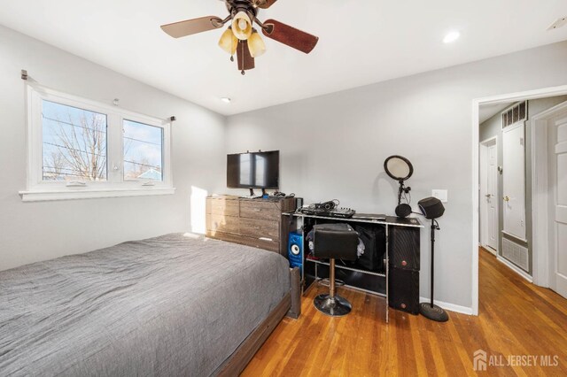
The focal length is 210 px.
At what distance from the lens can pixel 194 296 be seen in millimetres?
1152

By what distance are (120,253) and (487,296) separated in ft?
12.7

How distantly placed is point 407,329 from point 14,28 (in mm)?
4240

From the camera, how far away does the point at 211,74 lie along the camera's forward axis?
7.79 feet

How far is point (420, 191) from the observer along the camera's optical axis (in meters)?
2.32

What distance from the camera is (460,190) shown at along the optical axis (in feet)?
7.04

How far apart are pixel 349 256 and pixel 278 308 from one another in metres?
0.79

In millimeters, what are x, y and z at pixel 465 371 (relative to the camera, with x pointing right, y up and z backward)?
(1288, -1294, -1458)

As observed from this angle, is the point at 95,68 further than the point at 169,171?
No

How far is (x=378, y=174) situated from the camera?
8.32 ft

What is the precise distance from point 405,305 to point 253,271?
166cm

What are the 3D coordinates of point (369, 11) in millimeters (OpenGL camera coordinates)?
(625, 1285, -1491)

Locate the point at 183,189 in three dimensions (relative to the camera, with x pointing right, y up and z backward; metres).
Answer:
(-1.48, -0.02, -3.06)

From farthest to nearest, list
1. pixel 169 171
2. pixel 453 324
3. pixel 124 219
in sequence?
pixel 169 171 > pixel 124 219 > pixel 453 324

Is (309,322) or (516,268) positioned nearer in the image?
(309,322)

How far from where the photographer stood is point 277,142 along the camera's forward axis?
3.26m

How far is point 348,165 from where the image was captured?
8.93 ft

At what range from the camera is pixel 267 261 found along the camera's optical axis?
1.74m

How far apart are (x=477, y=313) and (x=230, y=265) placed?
8.20 ft

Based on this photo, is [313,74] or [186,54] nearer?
[186,54]

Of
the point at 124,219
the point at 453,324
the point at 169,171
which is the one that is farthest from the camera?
the point at 169,171

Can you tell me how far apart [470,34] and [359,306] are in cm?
274

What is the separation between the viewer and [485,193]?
13.3 ft
